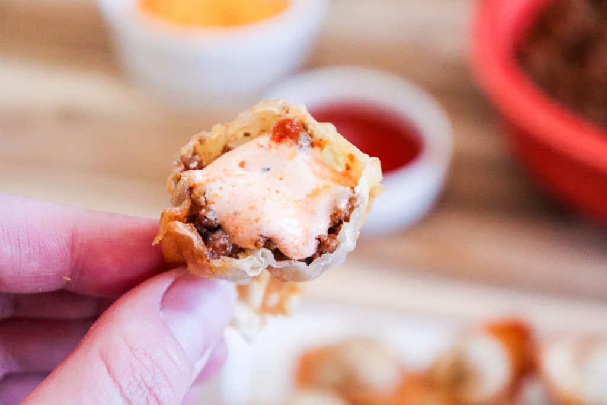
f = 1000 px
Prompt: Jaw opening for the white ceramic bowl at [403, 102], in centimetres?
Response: About 6.0 cm.

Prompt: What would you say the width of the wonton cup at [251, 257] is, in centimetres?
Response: About 4.9 cm.

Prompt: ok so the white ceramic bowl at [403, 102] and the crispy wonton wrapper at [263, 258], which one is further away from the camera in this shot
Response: The white ceramic bowl.

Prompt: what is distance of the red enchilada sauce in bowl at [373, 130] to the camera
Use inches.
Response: About 14.2 in.

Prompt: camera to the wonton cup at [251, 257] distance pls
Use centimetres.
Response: About 20.9 cm.

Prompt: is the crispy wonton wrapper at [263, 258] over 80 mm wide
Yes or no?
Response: No.

